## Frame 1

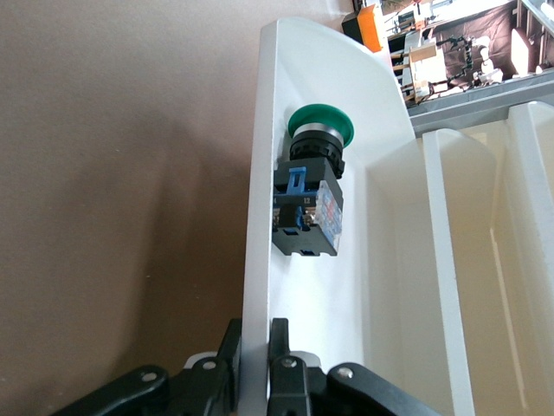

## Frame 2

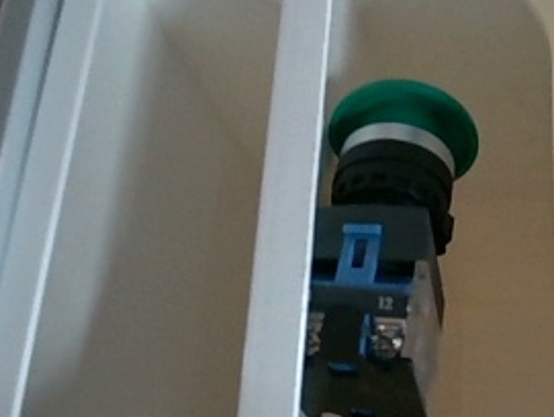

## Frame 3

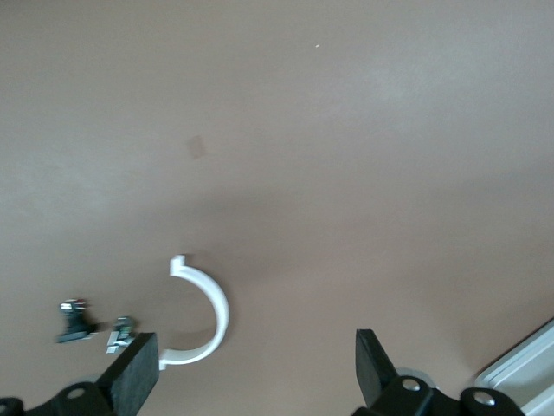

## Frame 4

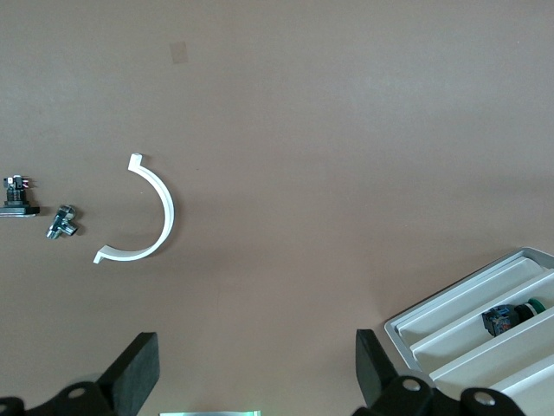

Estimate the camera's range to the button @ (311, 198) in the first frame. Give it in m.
Depth: 0.158 meters.

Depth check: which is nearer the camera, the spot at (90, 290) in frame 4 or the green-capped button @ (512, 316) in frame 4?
Closer: the green-capped button @ (512, 316) in frame 4

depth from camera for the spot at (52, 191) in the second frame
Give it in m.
Close to 0.206 meters.

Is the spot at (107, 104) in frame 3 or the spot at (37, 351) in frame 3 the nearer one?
The spot at (107, 104) in frame 3 is in front.

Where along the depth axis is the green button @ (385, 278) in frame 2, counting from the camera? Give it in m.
It's about 0.169 meters away.

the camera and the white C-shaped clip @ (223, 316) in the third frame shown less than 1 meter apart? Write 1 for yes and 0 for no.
1

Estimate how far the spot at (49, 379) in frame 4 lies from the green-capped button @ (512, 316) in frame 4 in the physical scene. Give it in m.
About 0.793 meters.

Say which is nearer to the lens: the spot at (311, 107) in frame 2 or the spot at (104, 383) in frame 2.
Closer: the spot at (311, 107) in frame 2

